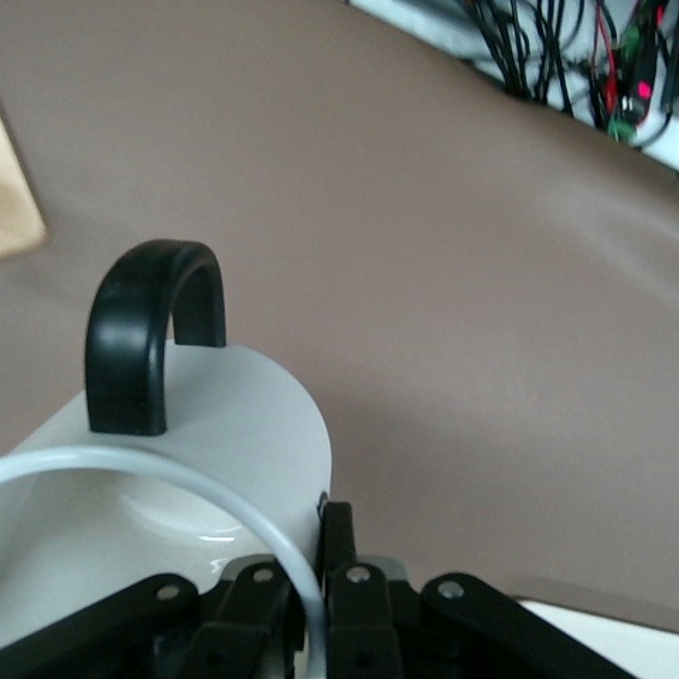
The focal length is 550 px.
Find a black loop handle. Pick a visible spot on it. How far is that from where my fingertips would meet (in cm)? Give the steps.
Where the fingertips would meet: at (320, 552), depth ≈ 16.4 cm
Black loop handle: at (163, 279), depth ≈ 11.5 cm
Ahead = object depth - fingertip depth = 11.5 - 16.4 = -4.9 cm
Right of the fingertips ≈ -3.0 cm
Down from the fingertips ≈ -7.6 cm
Straight-line distance = √(ahead² + right² + down²) = √((-4.9)² + (-3.0)² + (-7.6)²) = 9.5 cm
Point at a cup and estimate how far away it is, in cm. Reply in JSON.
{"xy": [186, 466], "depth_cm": 10.6}
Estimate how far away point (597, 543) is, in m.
0.537
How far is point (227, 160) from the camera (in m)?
0.448
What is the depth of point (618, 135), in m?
0.531
